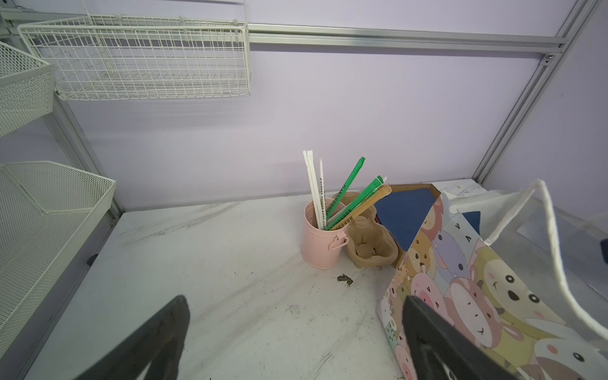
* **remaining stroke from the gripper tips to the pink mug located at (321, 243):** 26.7 centimetres
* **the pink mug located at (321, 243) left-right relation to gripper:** right
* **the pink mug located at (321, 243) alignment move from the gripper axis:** right 5.1 centimetres, down 19.2 centimetres
